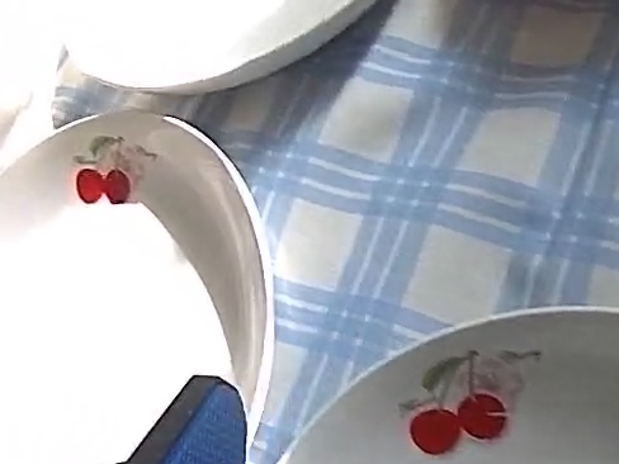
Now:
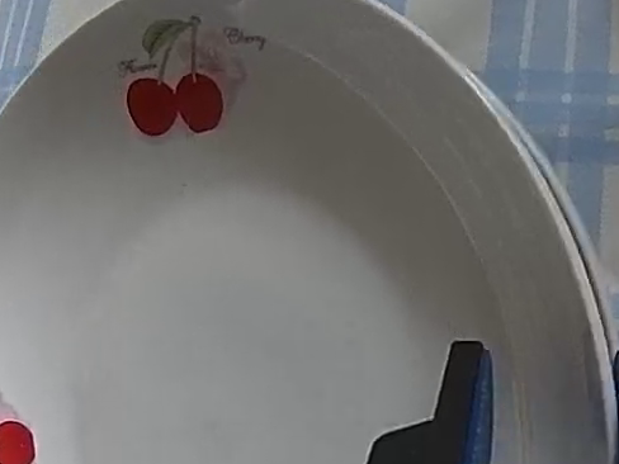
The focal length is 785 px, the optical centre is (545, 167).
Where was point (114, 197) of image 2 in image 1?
[488, 456]
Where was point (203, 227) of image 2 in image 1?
out of view
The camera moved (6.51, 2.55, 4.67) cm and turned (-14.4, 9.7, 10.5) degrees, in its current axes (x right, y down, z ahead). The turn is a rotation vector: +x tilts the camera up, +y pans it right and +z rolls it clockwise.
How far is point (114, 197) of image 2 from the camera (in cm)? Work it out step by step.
In image 1: (488, 456)
Lens distortion: too large to triangulate
Depth ≈ 17.6 cm
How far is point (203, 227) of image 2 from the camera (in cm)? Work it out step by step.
In image 1: out of view, so can't triangulate
Depth ≈ 17.5 cm
